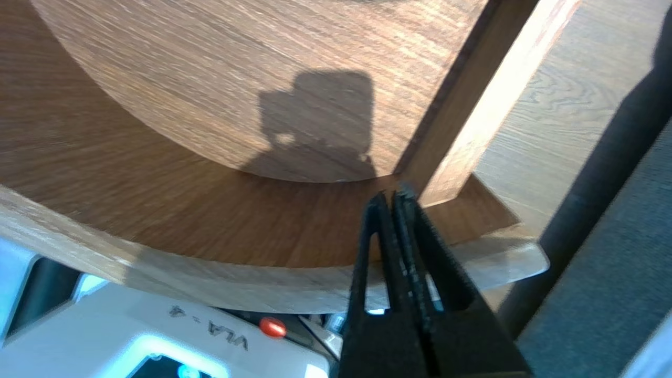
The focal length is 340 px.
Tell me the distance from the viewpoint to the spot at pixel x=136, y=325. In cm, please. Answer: 22.4 centimetres
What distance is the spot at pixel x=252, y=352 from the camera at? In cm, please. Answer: 24.4 centimetres
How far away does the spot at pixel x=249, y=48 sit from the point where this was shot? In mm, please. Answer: 185 millimetres
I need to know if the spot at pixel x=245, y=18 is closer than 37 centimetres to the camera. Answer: yes
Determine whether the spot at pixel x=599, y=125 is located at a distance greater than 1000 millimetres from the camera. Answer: no
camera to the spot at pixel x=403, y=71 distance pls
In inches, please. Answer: 7.2 inches
